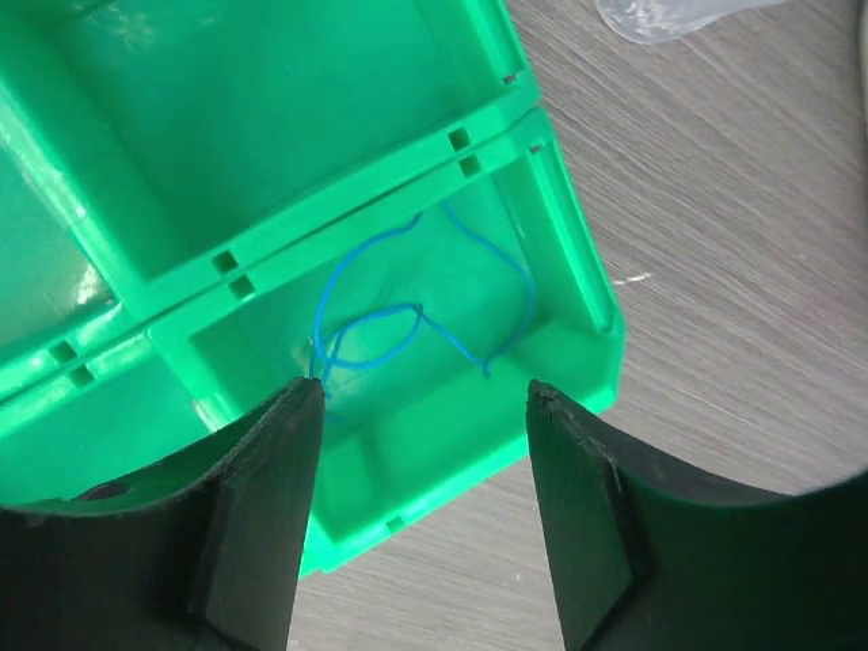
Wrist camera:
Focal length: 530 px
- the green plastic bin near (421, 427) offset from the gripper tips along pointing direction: 5 cm.
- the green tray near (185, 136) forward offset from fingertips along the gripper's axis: 13 cm.
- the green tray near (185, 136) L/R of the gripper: Left.
